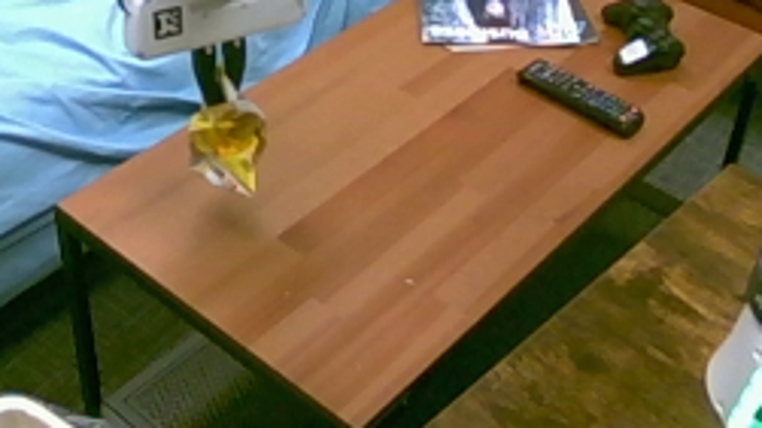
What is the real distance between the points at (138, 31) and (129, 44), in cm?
1.9
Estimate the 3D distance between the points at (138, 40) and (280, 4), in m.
0.163
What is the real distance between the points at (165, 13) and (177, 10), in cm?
1.3
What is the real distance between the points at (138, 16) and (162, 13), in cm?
2.7
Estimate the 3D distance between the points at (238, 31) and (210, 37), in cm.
3.2
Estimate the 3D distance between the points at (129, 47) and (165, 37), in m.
0.037
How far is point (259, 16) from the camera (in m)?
1.258
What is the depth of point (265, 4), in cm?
125.6
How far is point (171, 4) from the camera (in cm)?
120.1
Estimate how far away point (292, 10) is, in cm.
127.7
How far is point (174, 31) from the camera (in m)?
1.211
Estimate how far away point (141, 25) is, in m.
1.189
